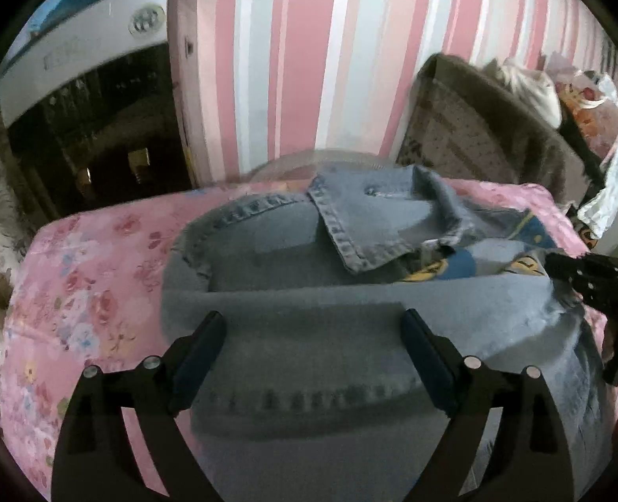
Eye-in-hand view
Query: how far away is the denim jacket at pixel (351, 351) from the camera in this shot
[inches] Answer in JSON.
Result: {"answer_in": 4.3}
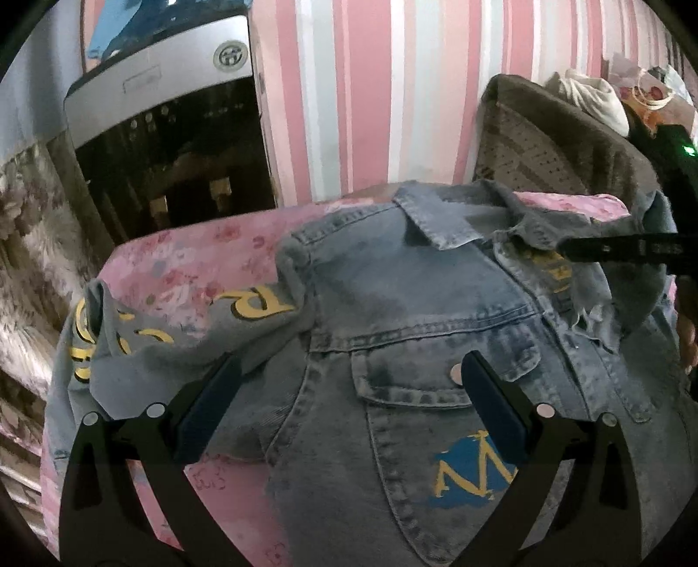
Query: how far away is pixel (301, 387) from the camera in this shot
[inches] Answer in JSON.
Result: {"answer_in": 5.5}
